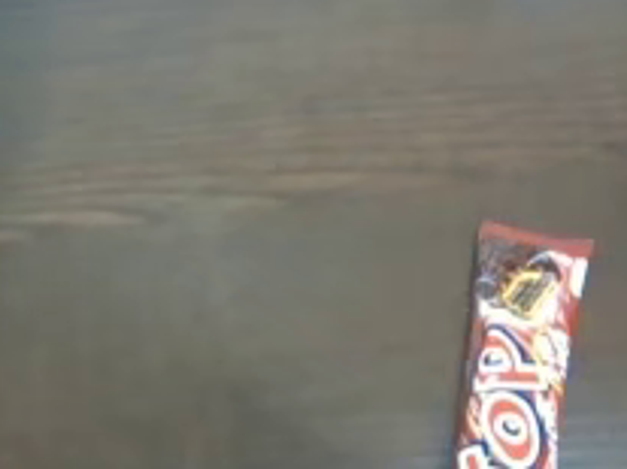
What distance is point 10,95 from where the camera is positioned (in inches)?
22.98

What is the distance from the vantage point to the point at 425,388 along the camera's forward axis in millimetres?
437

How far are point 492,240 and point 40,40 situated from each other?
12.58 inches

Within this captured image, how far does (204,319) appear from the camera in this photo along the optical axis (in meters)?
0.465

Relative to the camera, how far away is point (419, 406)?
429 millimetres

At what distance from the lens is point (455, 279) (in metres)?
0.476

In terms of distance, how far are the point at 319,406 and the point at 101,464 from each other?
9.7 centimetres

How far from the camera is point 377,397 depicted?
0.433m

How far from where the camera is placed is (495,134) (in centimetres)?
54.0

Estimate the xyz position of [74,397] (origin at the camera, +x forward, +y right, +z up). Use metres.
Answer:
(0.437, -0.109, -0.074)

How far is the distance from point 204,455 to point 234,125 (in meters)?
0.209

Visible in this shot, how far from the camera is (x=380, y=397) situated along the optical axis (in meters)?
0.433

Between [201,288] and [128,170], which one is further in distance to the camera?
[128,170]

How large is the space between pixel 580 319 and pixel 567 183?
8.5 centimetres

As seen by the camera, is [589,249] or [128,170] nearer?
[589,249]

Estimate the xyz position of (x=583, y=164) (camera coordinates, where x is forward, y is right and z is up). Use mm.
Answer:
(522, 135, 36)

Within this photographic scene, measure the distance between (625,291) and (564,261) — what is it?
0.038 metres

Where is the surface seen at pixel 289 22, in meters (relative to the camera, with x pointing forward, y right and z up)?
(0.617, -0.017, 0.132)

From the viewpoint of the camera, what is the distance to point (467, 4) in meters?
0.617

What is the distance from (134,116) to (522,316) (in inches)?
10.19
